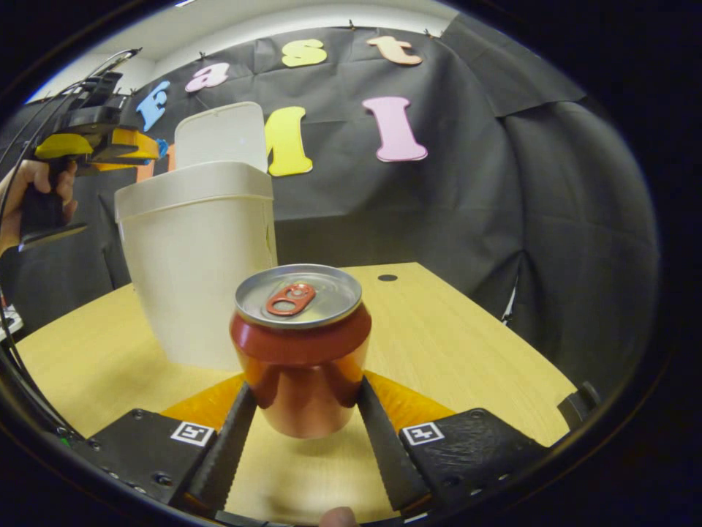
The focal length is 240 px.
I'd like the distance from the camera to the surface at 175,301.
Options: 15 inches | 5 inches | 9 inches
9 inches
Checking: how far is the wooden table at 461,344 from my camera right now?
Options: 13 inches | 25 inches | 50 inches
13 inches
How far into the scene is the surface at 284,361, counting from the camera?
Options: 3 inches | 2 inches | 1 inch
3 inches
From where the camera sits, does the red pop can at 300,347 lie nearer than the surface at 126,349?
Options: Yes | No
Yes
So how far away from us is the surface at 211,255 in this picture?
Options: 9 inches | 6 inches
9 inches
Which one is more distant from the lens: the surface at 141,342 or the surface at 374,186?
Options: the surface at 141,342 | the surface at 374,186
the surface at 374,186
